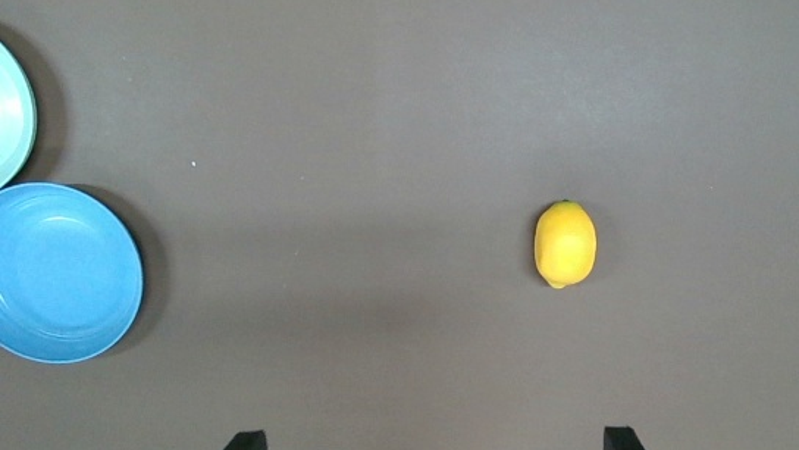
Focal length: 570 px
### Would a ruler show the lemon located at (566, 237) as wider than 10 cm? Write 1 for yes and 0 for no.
0

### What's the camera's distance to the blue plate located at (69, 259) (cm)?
61.4 cm, roughly.

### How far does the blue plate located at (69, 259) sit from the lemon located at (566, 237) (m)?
Roughly 0.535 m in a straight line.

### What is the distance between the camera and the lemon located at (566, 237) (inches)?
I'd say 22.3 in.

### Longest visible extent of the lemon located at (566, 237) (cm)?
Maybe 8.7 cm.

